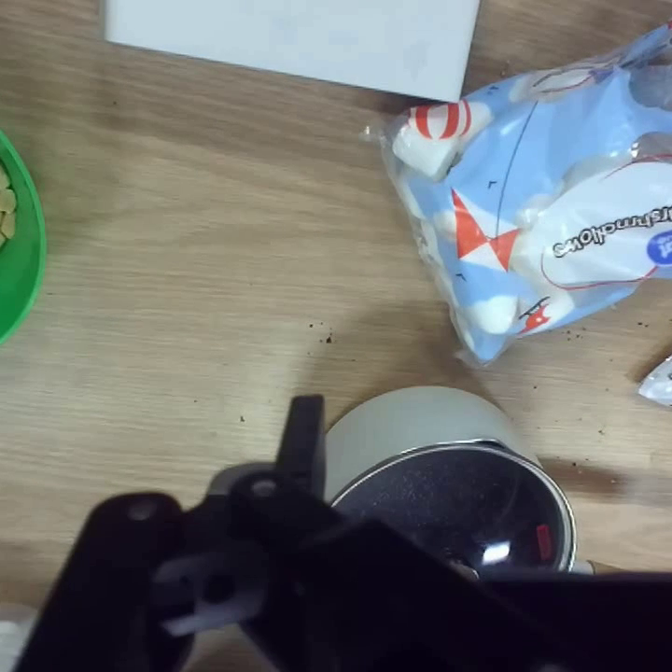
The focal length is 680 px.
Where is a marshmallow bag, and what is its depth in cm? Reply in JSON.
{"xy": [583, 195], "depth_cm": 34.5}
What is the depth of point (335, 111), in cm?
38.8
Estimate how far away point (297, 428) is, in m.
0.138
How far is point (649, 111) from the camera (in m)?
0.322
